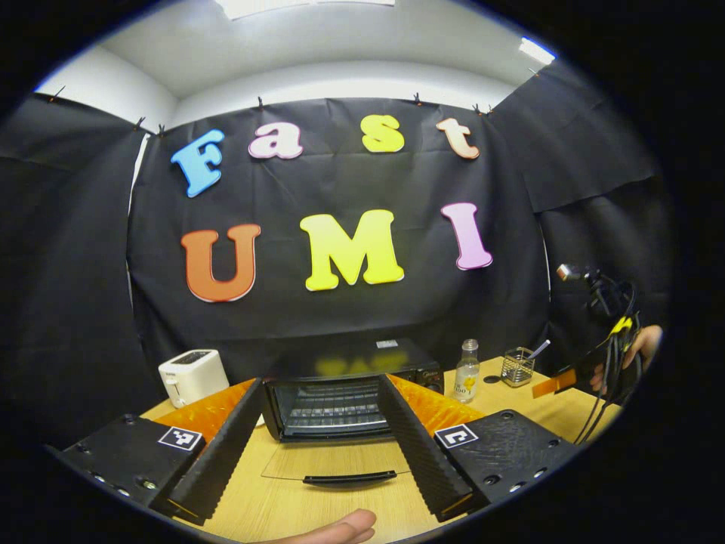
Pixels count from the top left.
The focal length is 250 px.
Measured in 3D, the distance from the surface at <329, 438> to the surface at <445, 189> is 37.4 in.
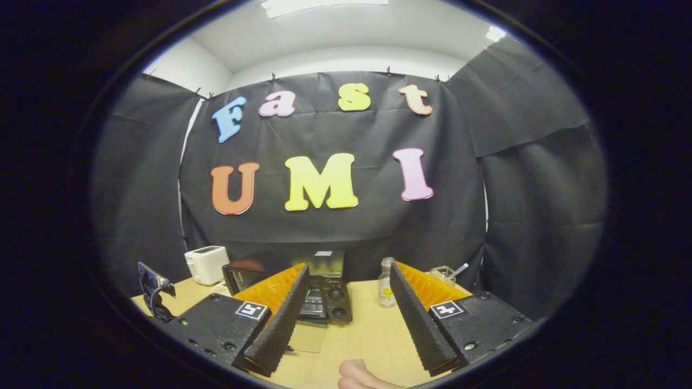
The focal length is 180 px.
Measured in 3D, the distance from the oven at <324, 289> to the surface at <227, 141> is 38.1 in.
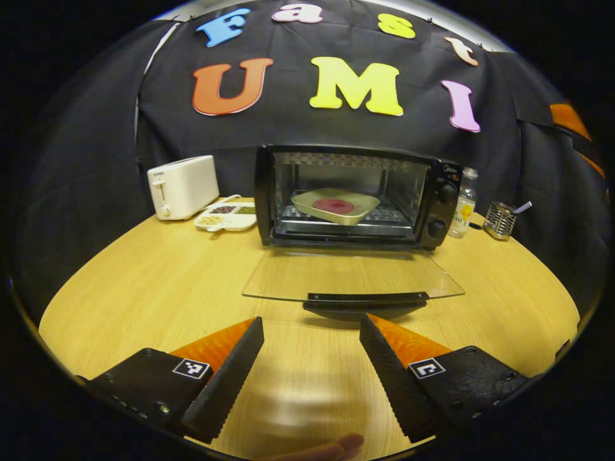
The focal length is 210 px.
Measured in 3D, the distance from the black electric oven at <355, 195> to the wooden table at <163, 288> is 16.0 in.
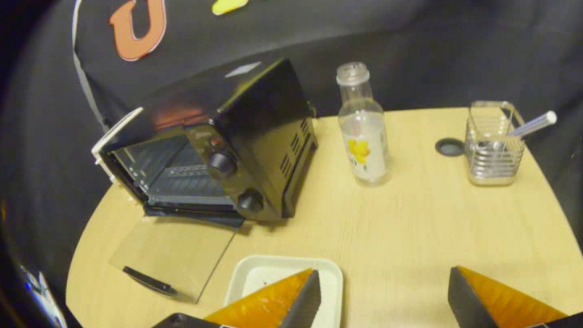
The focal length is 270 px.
Measured in 3D, the distance from the table at <427, 233> to the open door at <172, 256> is 16.9 in.
